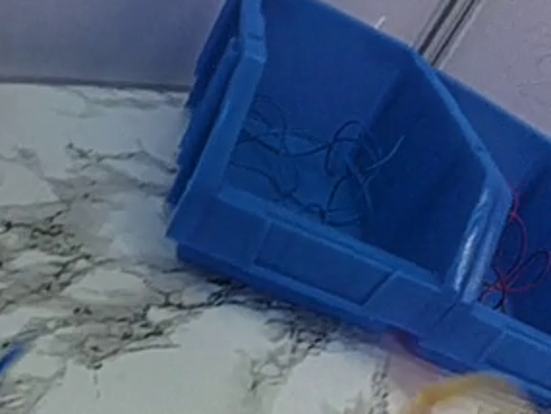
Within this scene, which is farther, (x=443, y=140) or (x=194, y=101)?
(x=194, y=101)

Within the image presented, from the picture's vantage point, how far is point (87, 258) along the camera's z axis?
307mm

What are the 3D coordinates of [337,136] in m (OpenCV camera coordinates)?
(0.050, -0.056, 0.519)

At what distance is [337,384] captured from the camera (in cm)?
32.6

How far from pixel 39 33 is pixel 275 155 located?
193mm

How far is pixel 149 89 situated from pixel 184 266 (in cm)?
19.7

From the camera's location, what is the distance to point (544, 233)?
50.1 centimetres

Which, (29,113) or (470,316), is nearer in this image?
(470,316)

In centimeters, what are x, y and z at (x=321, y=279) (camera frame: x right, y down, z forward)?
(2.3, 3.6, 32.7)

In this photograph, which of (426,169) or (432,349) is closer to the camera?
(432,349)

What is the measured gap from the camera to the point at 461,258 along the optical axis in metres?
0.332

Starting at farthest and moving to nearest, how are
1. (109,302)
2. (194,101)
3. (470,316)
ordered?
(194,101)
(470,316)
(109,302)

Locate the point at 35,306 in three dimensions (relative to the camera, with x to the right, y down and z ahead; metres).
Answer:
(-0.103, 0.043, 0.265)

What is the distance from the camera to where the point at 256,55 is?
30.2cm

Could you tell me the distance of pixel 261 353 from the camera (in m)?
0.316

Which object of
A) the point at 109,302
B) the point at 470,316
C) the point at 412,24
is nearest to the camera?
the point at 109,302

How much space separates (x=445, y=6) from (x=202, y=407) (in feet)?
2.004

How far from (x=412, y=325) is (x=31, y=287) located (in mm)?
199

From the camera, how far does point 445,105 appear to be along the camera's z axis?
0.411 meters

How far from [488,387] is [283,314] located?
15.2cm

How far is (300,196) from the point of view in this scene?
0.452 meters

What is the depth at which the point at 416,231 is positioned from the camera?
383 millimetres

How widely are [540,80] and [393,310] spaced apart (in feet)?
1.548
